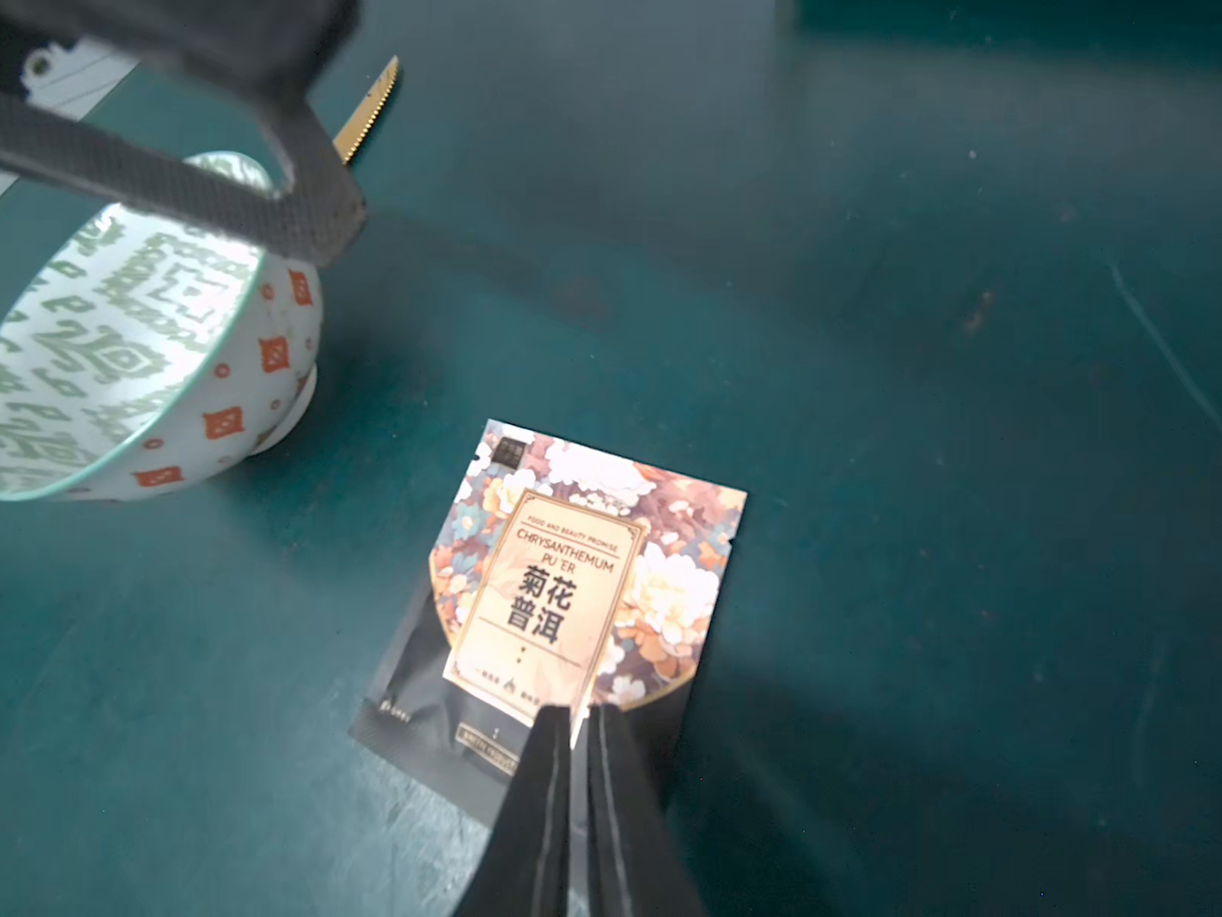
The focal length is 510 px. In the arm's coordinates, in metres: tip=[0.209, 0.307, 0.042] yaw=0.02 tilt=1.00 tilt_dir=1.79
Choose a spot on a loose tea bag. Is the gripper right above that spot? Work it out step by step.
Loose tea bag: at (591, 586)
Going straight down, the gripper lands at: (605, 742)
Offset right in the picture ≈ -0.002 m
Offset up in the picture ≈ 0.034 m
Picture right, in the arm's axes = (cos(yaw), sin(yaw)) = (cos(0.02), sin(0.02)) = (1.000, 0.020)
Picture up, in the arm's axes = (-sin(yaw), cos(yaw)) = (-0.020, 1.000)
Move = offset right × picture right + offset up × picture up = -0.002 × (1.000, 0.020) + 0.034 × (-0.020, 1.000) = (-0.003, 0.034) m
New position = tip + move = (0.209, 0.307) + (-0.003, 0.034) = (0.206, 0.341) m
Distance to move = √((-0.003)² + 0.034²) = 0.034 m
Lined up (within 0.02 m)? 0.034 ≥ 0.02, so no
